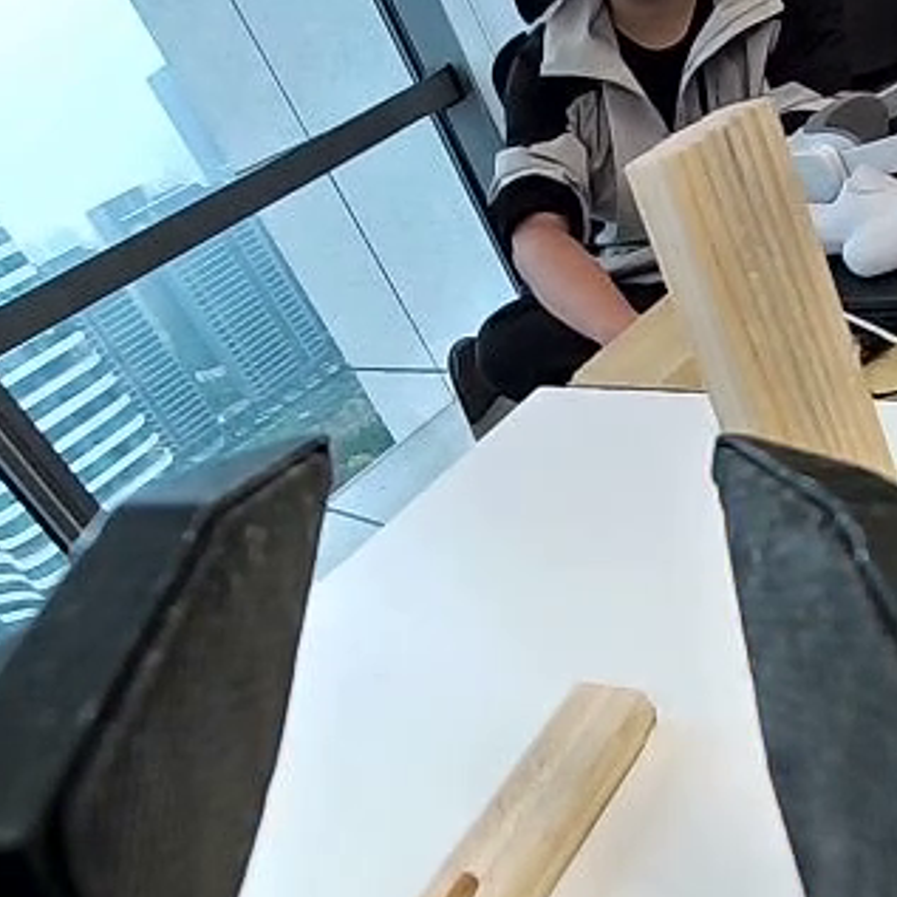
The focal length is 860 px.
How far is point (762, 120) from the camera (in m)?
0.20
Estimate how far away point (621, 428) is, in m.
0.59
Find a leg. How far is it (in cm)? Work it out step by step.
Pixel: (751, 273)
Opposite edges: (688, 332), (833, 284)
Size in the image = sqrt((833 - 688)^2 + (332 - 284)^2) = 153 px
Real size ≈ 3.8 cm
Depth = focal length * real size / size in the image = 860 * 3.8 / 153 = 21.4 cm
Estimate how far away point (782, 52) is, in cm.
104.7
